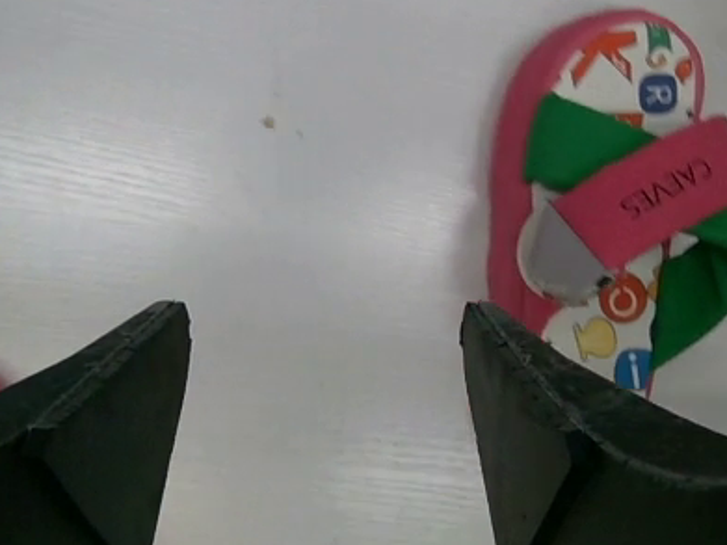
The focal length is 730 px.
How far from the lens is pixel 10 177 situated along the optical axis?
0.338 meters

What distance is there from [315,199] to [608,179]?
0.142 m

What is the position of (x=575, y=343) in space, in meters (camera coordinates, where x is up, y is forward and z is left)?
(-0.035, 0.366, -0.105)

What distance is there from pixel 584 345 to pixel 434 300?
0.079 meters

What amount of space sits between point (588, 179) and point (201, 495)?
24.1 centimetres

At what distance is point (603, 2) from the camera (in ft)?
1.306

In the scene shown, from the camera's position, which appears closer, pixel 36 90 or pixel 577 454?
pixel 577 454

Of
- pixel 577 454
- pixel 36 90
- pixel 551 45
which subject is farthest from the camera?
pixel 551 45

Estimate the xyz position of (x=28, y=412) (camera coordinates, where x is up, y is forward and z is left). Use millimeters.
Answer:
(-17, 90, 41)

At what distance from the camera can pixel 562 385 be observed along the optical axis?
0.321 feet

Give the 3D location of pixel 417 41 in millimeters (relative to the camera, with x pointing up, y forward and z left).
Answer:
(121, 376, -28)

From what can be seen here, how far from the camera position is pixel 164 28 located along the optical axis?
0.349 metres

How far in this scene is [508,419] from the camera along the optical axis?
11.5 centimetres

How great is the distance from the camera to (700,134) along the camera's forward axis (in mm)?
329

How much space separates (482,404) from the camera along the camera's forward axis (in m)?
0.138

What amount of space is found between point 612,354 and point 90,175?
0.894ft

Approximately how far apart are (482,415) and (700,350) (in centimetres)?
33.2

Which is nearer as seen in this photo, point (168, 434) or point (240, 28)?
point (168, 434)

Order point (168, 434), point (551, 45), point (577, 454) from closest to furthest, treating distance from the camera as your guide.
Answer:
1. point (577, 454)
2. point (168, 434)
3. point (551, 45)

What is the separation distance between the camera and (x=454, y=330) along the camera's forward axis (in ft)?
1.278

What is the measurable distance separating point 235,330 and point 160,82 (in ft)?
0.418

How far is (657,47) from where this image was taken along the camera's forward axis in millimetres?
368

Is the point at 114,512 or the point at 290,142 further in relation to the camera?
the point at 290,142
